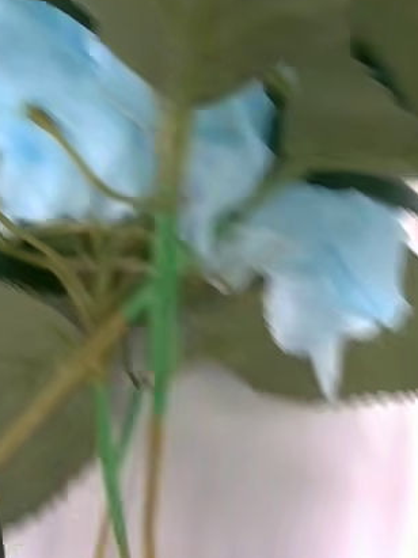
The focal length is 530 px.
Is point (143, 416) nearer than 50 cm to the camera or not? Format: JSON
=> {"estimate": true}
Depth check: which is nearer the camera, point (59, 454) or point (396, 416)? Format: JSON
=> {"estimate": "point (59, 454)"}
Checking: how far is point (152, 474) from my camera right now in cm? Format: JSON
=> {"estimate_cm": 22}
